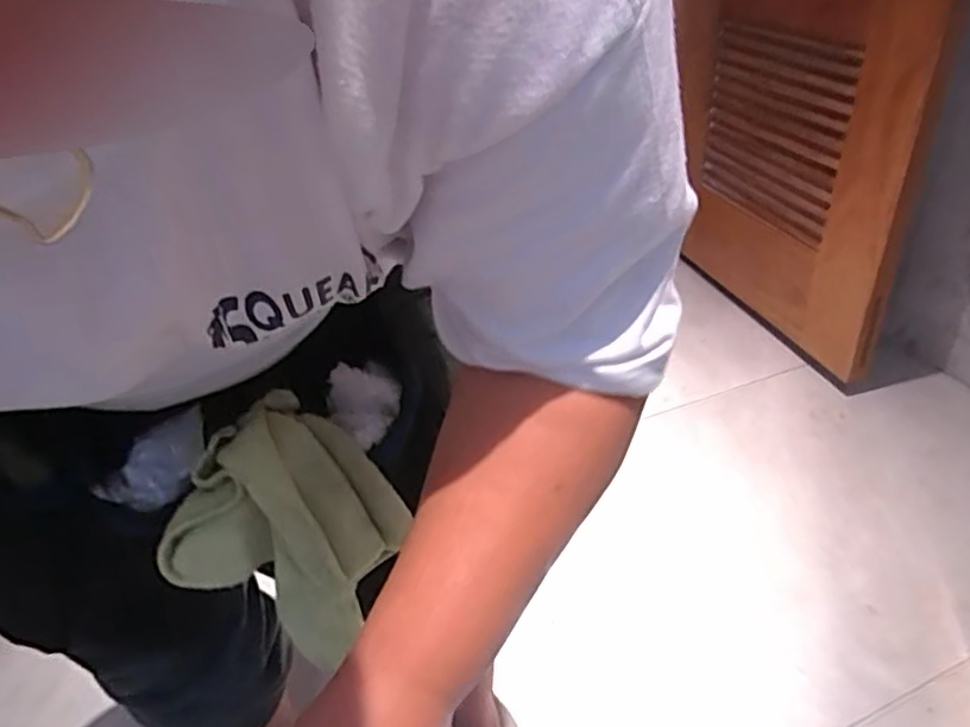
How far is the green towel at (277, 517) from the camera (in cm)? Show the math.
Edges: (207, 444), (397, 553)
True span: about 13.5 cm
Apparent span = sqrt((397 - 207)^2 + (553 - 444)^2) = 219 px
Focal length: about 710 px
Distance from the camera = focal length * true span / apparent span = 710 * 13.5 / 219 = 43.8 cm
